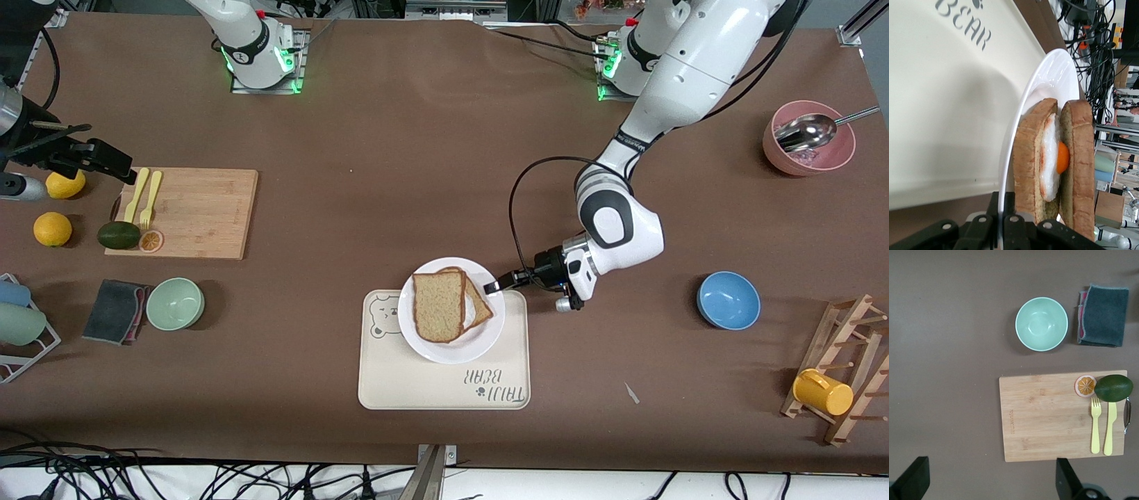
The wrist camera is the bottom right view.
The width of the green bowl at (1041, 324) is 0.12 m.
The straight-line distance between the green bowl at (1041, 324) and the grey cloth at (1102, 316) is 0.15 m.
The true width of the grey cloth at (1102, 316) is 0.12 m.
